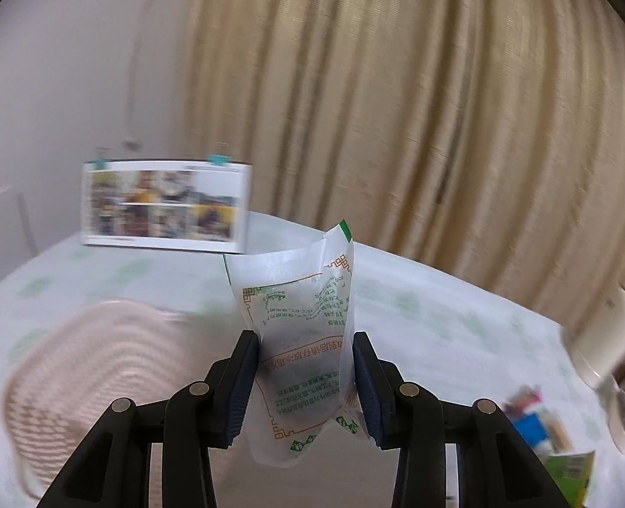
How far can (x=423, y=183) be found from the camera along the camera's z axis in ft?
2.433

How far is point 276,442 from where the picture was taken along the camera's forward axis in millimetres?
104

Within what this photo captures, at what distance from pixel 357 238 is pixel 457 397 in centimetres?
74.1

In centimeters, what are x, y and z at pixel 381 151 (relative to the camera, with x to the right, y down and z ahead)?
(22.4, -33.6, 81.4)

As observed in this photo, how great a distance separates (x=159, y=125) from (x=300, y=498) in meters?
1.186

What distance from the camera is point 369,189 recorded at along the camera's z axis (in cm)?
87.9

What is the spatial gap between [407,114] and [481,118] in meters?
0.234

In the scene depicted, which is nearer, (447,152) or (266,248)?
(266,248)

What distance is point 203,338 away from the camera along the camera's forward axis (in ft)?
0.845

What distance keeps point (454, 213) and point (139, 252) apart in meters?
0.859

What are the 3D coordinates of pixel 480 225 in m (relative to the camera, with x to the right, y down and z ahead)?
(0.500, -0.092, 0.687)

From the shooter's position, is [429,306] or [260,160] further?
[260,160]

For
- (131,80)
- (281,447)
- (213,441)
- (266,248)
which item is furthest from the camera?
(131,80)

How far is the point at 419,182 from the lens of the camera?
757 millimetres

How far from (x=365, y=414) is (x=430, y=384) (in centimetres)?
23.5

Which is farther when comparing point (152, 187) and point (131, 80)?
point (131, 80)

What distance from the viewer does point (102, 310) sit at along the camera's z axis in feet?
0.793

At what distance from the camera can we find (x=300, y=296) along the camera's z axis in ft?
0.384

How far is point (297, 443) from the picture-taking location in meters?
0.103

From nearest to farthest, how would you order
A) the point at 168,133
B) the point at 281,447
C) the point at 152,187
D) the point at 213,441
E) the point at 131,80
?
the point at 213,441 → the point at 281,447 → the point at 152,187 → the point at 131,80 → the point at 168,133

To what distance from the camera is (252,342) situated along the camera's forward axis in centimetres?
10.4

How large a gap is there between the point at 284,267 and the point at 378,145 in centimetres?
80.6

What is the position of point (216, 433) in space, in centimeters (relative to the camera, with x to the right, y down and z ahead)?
(-2.6, 4.9, 5.8)
